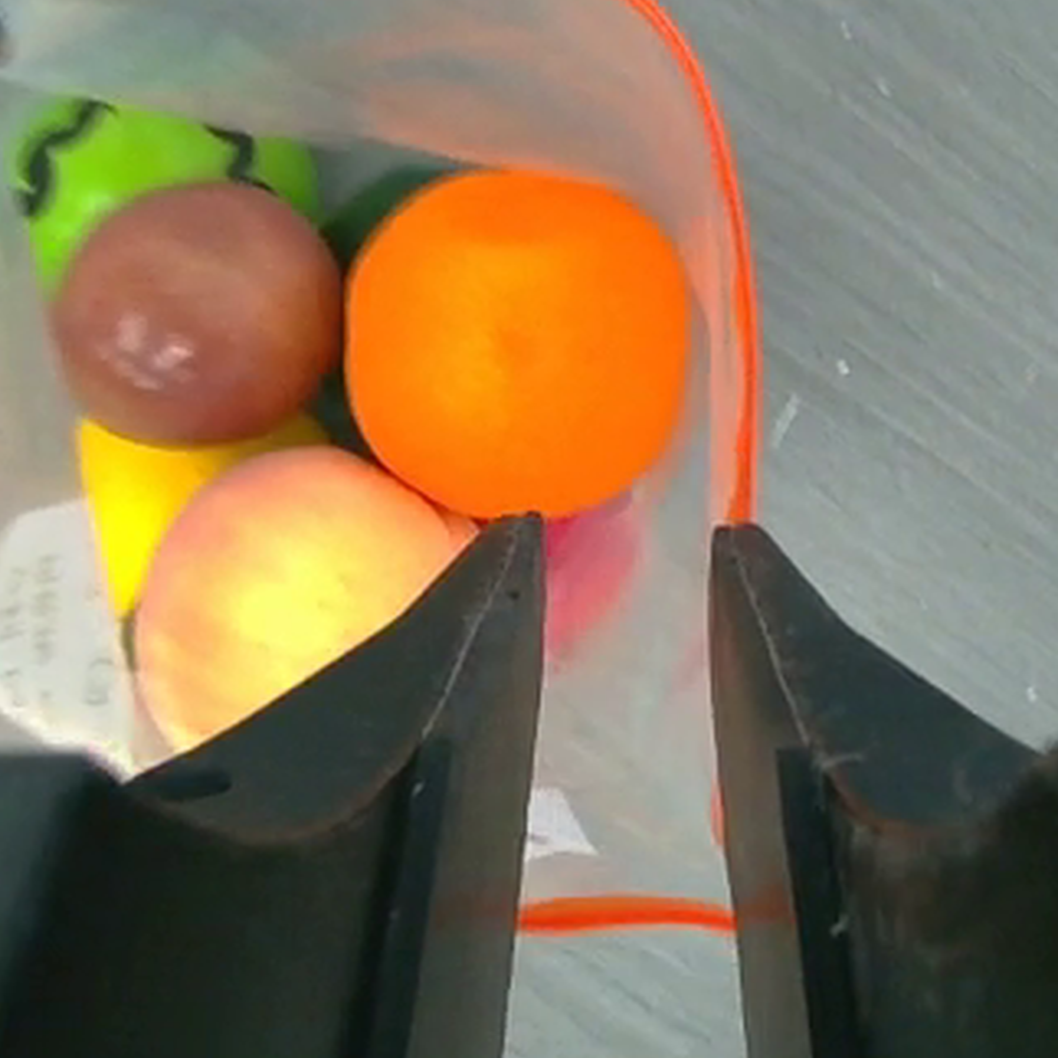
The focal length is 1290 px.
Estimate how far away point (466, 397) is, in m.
0.261
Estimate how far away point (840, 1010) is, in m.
0.061
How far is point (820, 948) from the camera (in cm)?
6.3
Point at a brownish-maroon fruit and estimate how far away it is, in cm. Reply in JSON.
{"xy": [204, 293], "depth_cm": 27.7}
